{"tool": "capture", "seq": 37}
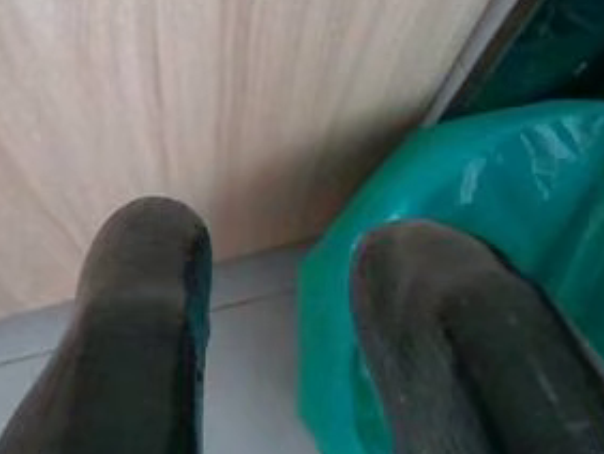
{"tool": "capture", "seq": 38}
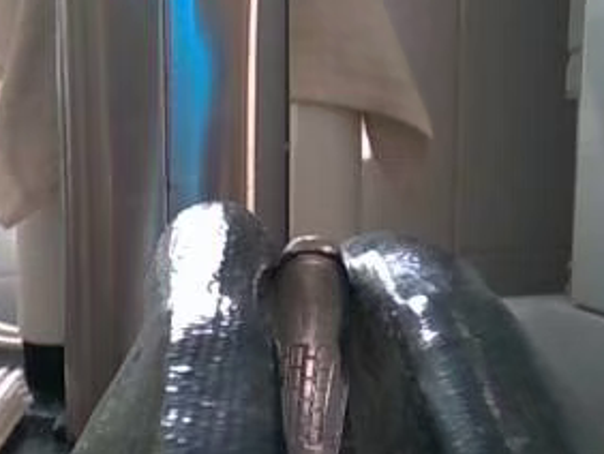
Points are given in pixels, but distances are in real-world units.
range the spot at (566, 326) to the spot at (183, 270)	53 cm
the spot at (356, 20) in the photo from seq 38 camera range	52 cm
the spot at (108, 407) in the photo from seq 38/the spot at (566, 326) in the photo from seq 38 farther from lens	the spot at (566, 326) in the photo from seq 38
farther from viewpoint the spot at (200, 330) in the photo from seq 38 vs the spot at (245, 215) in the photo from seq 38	the spot at (245, 215) in the photo from seq 38
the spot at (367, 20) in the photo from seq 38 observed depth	52 cm
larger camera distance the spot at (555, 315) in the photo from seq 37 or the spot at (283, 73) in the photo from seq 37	the spot at (283, 73) in the photo from seq 37
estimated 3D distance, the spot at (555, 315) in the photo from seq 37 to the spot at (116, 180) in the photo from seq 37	42 cm
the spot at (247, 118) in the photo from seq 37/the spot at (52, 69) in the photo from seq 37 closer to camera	the spot at (52, 69) in the photo from seq 37
